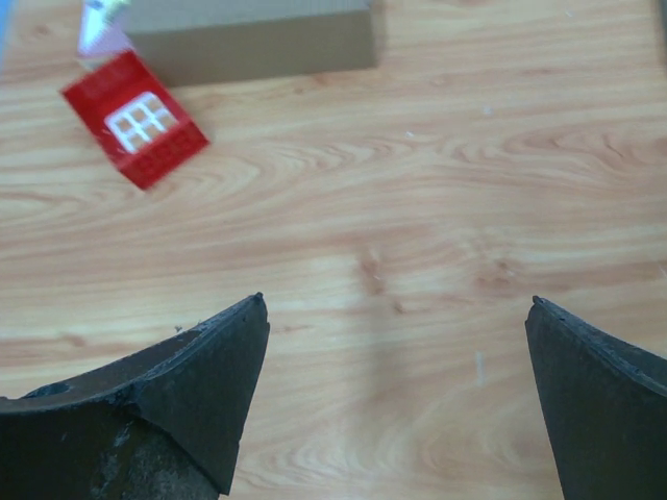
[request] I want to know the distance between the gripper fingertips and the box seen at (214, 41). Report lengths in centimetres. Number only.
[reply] 29.3
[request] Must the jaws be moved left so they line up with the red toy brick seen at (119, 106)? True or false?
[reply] true
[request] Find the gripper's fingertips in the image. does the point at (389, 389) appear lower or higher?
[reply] lower
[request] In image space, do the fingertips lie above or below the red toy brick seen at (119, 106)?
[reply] below
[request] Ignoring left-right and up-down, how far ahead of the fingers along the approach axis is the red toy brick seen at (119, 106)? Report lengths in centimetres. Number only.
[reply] 24.8
